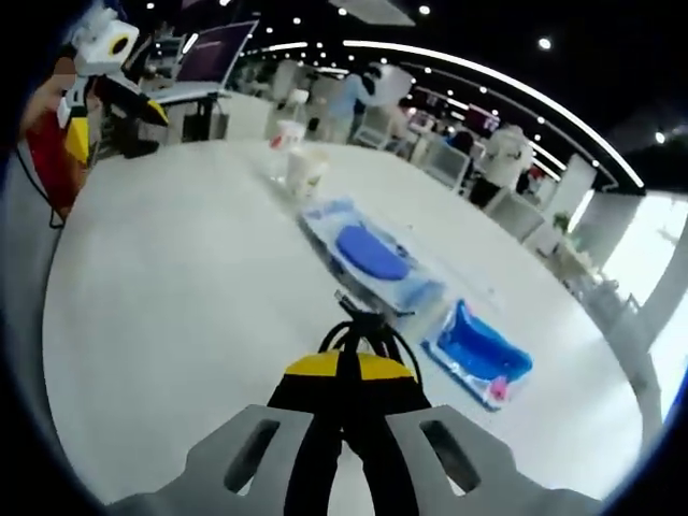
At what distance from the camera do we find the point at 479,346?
208 mm

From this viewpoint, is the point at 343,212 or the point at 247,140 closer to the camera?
the point at 343,212

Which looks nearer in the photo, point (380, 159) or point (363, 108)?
point (380, 159)

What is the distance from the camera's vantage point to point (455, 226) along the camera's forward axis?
0.533m

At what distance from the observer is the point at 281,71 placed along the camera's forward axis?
3526mm

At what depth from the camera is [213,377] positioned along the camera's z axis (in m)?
0.128

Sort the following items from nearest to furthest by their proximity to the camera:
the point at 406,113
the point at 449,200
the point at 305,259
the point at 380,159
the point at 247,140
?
the point at 305,259, the point at 247,140, the point at 449,200, the point at 380,159, the point at 406,113

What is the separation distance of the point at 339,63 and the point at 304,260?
5.557 meters

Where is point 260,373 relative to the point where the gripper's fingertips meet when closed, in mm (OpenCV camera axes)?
(-78, 36, 19)

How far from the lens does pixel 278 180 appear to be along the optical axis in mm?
406

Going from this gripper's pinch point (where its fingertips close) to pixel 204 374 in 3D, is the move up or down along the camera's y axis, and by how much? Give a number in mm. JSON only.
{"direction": "down", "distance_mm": 34}

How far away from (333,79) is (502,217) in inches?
190.40

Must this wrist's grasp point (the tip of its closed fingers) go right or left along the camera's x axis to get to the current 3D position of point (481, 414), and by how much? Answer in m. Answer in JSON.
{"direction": "right", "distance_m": 0.125}

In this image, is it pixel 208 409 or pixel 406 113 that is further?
pixel 406 113

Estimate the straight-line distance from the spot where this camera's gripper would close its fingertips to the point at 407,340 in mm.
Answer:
107

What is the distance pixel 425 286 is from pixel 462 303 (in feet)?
0.182

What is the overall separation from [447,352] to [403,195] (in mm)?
449

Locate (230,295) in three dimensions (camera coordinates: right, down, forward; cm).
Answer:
(-11.0, 3.9, 19.0)

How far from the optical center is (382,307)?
242 millimetres

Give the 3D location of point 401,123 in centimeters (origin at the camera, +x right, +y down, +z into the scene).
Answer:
(69.1, -170.8, 257.8)

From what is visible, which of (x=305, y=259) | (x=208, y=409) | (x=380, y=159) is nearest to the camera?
(x=208, y=409)

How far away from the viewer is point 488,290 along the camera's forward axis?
0.349 metres

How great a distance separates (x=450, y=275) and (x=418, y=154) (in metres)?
3.557

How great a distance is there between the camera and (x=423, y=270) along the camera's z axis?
31.9 cm

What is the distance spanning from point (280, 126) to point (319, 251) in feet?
0.785

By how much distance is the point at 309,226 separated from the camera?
0.315 meters

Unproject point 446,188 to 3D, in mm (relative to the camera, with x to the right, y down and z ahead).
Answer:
(414, -275, 873)
